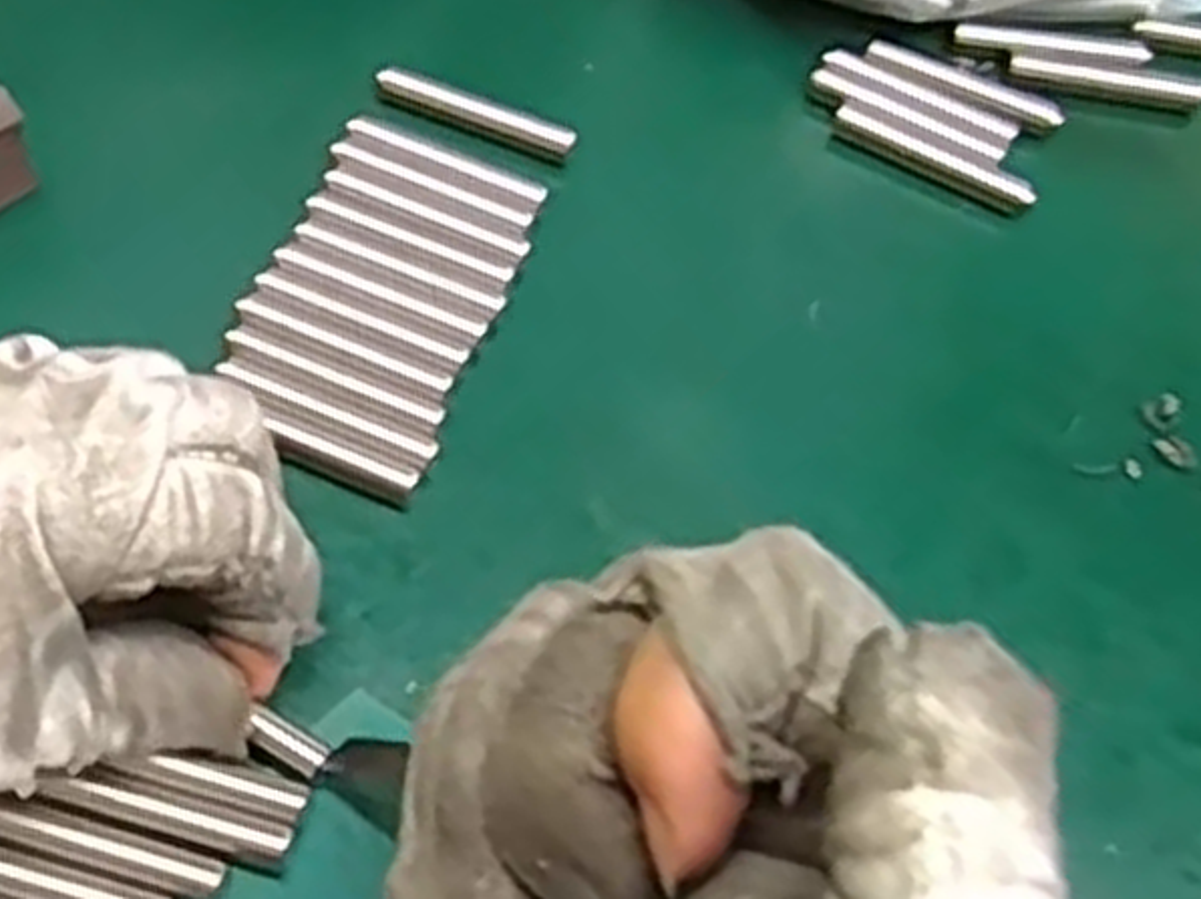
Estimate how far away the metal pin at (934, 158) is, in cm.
37.0
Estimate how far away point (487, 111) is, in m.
0.362
